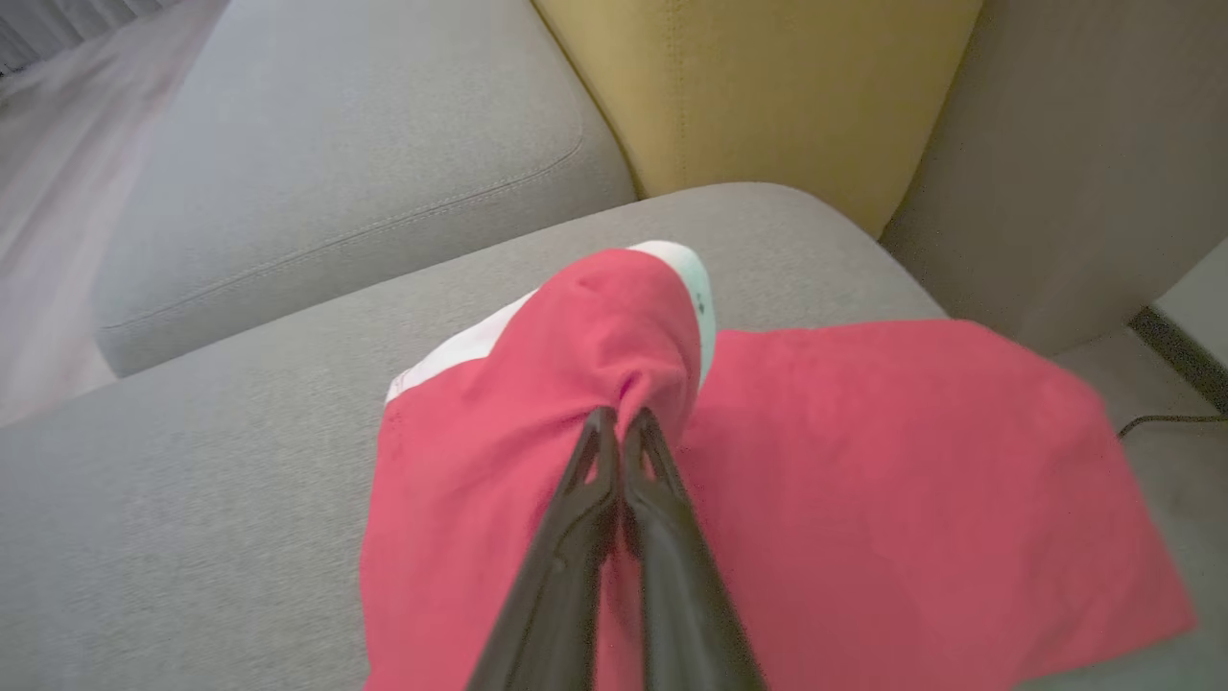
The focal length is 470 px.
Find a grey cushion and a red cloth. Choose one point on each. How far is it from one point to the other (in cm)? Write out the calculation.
Grey cushion: pixel (381, 137), depth: about 45.5 cm
Red cloth: pixel (935, 543), depth: about 16.9 cm
Gap in the image plane: about 45.6 cm
Depth gap = 45.5 - 16.9 = 28.6 cm
Distance = sqrt(gap in the image plane^2 + depth gap^2) = sqrt(45.6^2 + 28.6^2) = 53.8 cm
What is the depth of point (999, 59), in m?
0.404
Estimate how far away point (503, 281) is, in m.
0.305
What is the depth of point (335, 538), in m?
0.216
